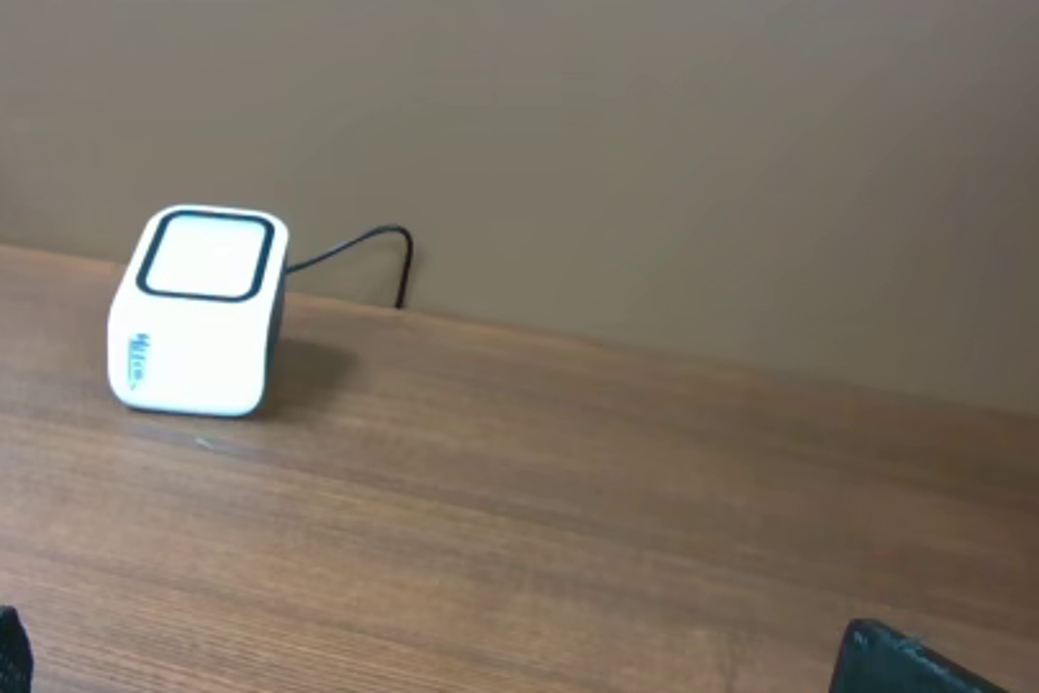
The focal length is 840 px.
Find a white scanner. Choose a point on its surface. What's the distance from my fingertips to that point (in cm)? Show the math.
Where the fingertips would meet: at (429, 657), depth: about 9.5 cm
White scanner: at (196, 314), depth: about 46.4 cm
Forward = object depth - fingertip depth = 46.4 - 9.5 = 36.9 cm
Right of the fingertips: about -13.1 cm
Down from the fingertips: about -5.5 cm
Straight-line distance = sqrt(forward^2 + right^2 + down^2) = sqrt(36.9^2 + (-13.1)^2 + (-5.5)^2) = 39.5 cm
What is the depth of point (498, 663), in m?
0.335
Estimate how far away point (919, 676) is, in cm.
7.9
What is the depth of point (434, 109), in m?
0.575
